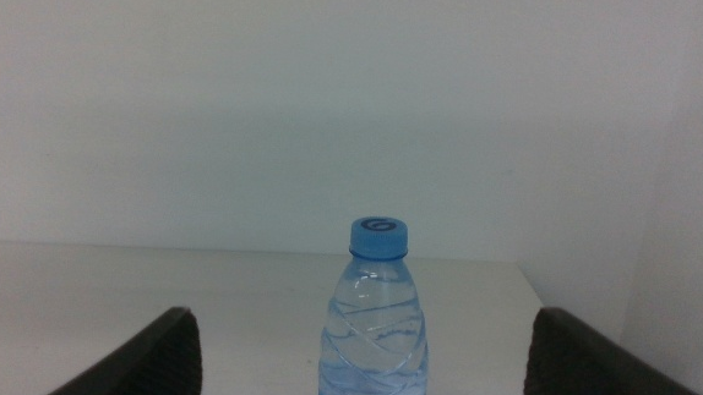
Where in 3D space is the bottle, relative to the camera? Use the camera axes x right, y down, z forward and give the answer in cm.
[2.2, 9.0, 29.7]
